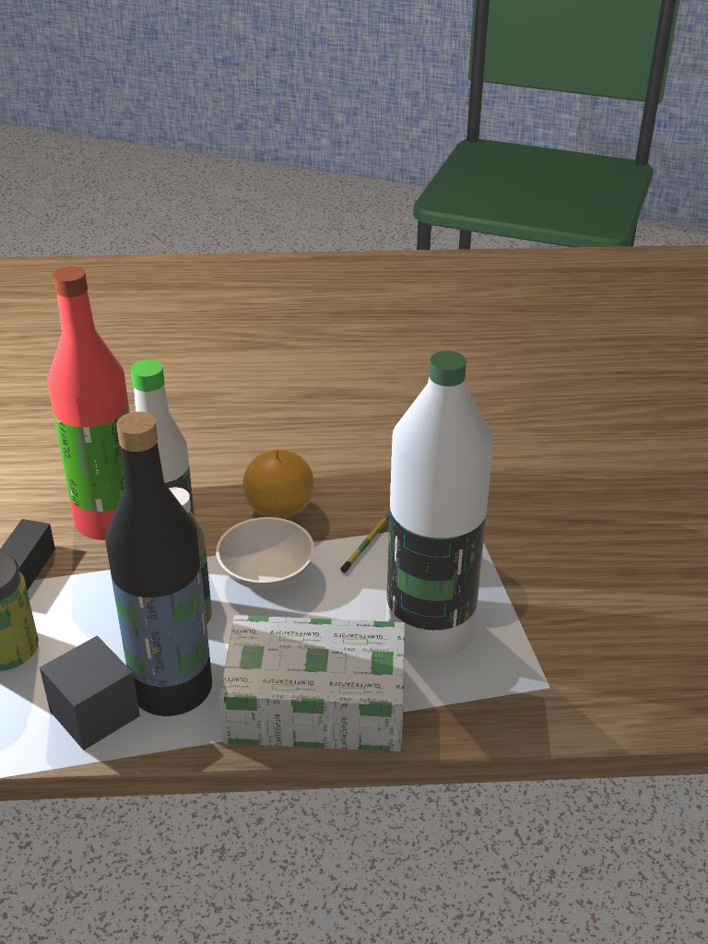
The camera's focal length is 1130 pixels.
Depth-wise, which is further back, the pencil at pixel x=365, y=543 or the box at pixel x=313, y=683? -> the pencil
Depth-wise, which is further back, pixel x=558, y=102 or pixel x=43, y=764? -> pixel x=558, y=102
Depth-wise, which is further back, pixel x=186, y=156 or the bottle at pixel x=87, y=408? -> pixel x=186, y=156
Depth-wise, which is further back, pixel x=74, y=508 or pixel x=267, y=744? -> pixel x=74, y=508
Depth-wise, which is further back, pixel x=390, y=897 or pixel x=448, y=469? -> pixel x=390, y=897
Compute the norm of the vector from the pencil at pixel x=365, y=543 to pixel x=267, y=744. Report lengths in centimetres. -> ~27.9 cm
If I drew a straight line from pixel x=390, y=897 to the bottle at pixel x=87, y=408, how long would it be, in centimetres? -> ~86.2 cm
